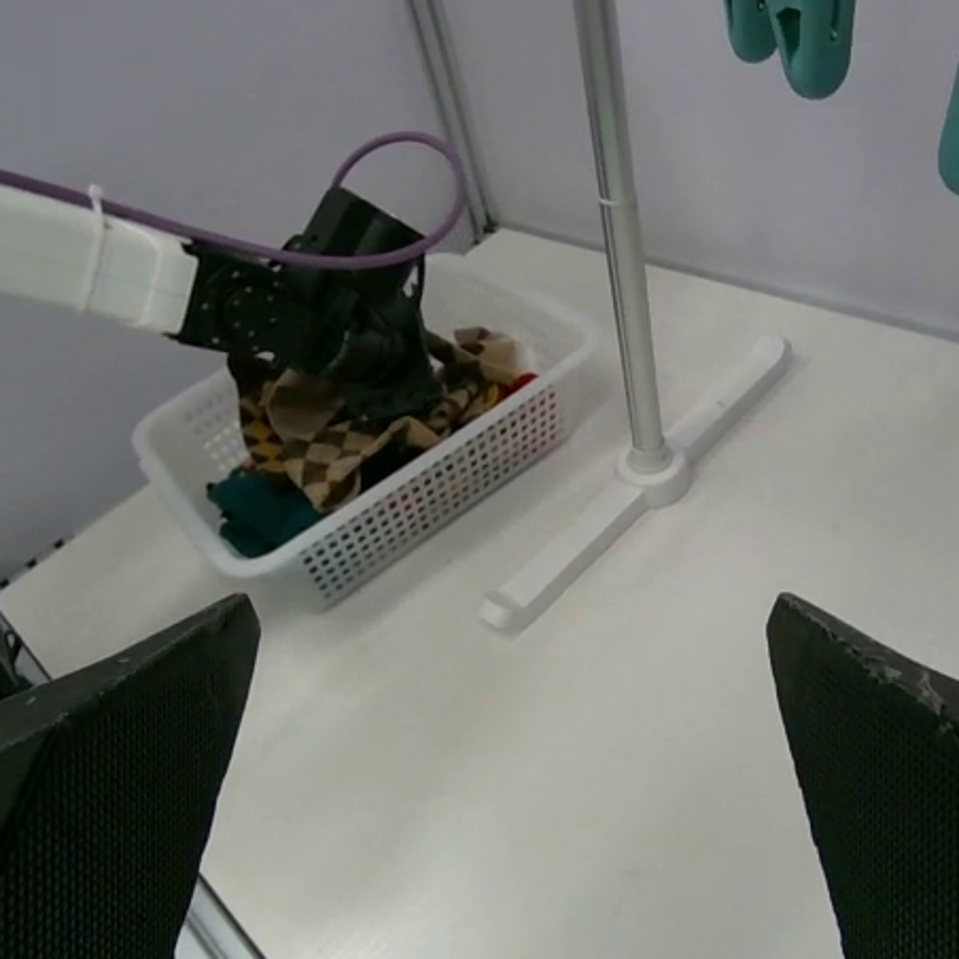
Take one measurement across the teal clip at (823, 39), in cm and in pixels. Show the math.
Actual size: about 1.9 cm
Endpoints: (775, 39), (851, 39)
Size in pixels = 851 - 775 = 76 px
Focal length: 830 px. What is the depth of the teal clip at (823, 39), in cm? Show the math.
Depth = focal length * actual size / size in pixels = 830 * 1.9 / 76 = 20.8 cm
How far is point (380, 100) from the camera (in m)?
0.945
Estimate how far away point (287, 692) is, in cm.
60.8
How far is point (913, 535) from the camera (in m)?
0.588
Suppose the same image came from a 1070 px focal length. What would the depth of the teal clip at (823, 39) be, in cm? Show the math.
Depth = focal length * actual size / size in pixels = 1070 * 1.9 / 76 = 26.8 cm
